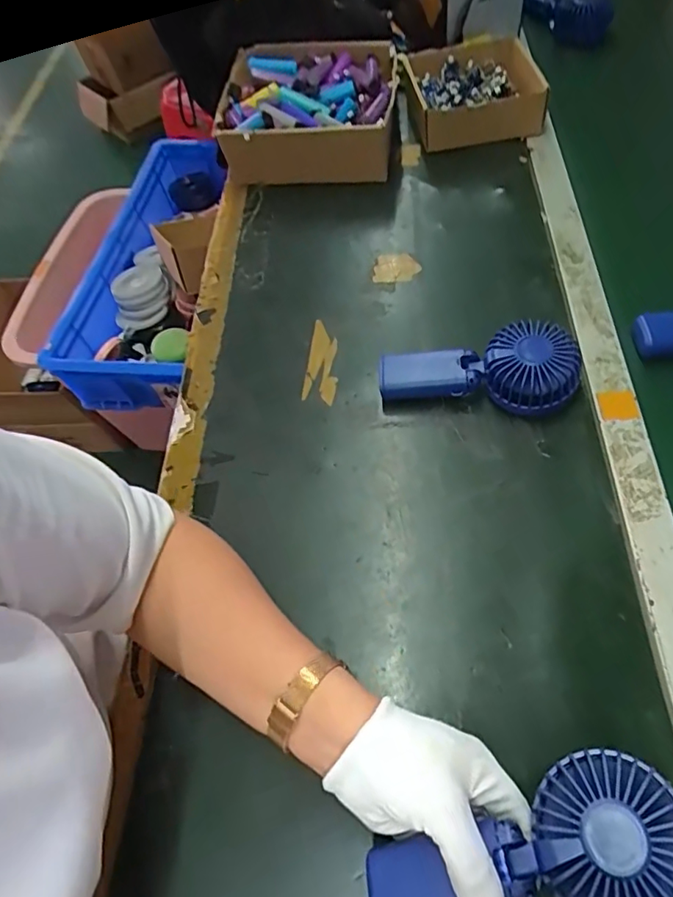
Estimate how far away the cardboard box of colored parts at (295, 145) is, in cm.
69.1
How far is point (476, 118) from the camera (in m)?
0.674
